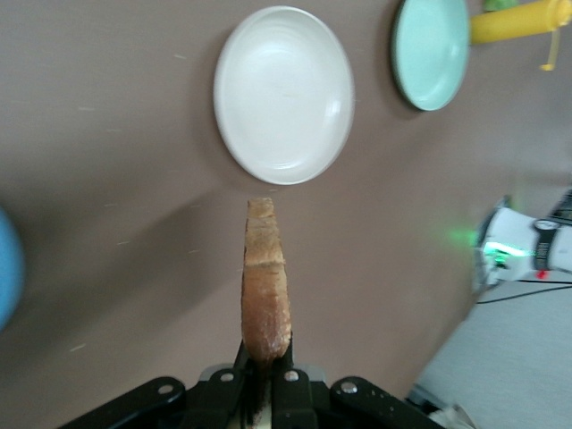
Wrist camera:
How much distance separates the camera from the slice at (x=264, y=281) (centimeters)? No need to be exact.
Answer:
13 cm
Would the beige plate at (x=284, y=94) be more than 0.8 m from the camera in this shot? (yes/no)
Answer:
no
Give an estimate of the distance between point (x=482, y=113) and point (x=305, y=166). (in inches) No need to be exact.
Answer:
21 in
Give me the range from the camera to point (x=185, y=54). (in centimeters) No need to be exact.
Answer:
35 cm
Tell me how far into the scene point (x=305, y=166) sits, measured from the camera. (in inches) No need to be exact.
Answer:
18 in
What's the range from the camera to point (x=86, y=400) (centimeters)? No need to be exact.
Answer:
37 cm
